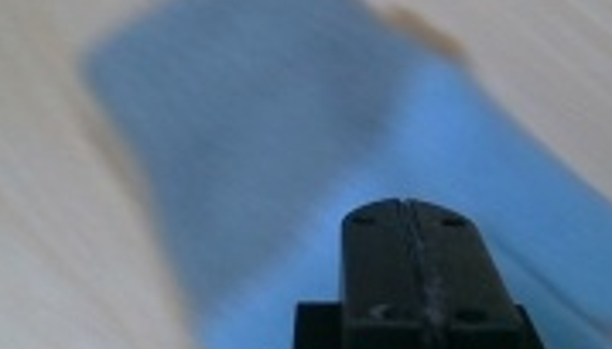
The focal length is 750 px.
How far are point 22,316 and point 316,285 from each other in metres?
0.059

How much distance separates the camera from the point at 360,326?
0.076 m

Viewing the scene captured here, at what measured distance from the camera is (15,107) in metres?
0.172

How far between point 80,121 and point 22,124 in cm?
1.4

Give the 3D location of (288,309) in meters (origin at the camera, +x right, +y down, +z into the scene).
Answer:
(-0.003, 0.026, 0.140)

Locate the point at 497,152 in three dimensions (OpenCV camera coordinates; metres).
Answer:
(0.038, -0.004, 0.147)

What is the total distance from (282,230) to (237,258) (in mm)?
10

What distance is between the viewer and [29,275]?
0.152 metres

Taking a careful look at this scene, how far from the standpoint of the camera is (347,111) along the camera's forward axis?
0.157m

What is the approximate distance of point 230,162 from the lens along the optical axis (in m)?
0.156

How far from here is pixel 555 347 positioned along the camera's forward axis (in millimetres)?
129

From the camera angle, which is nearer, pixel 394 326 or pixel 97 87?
pixel 394 326

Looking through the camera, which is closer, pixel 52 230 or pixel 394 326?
pixel 394 326

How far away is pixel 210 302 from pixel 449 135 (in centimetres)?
5.8

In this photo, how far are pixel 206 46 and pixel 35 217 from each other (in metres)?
0.053

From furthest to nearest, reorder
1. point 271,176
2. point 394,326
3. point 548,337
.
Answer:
point 271,176, point 548,337, point 394,326

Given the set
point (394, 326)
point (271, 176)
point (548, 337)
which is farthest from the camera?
point (271, 176)

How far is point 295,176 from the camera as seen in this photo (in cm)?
15.2

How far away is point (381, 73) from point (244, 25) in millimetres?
34

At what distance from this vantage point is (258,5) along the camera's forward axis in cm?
17.3

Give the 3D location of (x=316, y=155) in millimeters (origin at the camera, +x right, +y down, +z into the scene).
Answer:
(2, -4, 153)

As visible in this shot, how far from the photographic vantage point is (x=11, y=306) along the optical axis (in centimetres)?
15.0

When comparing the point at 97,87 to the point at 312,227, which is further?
the point at 97,87
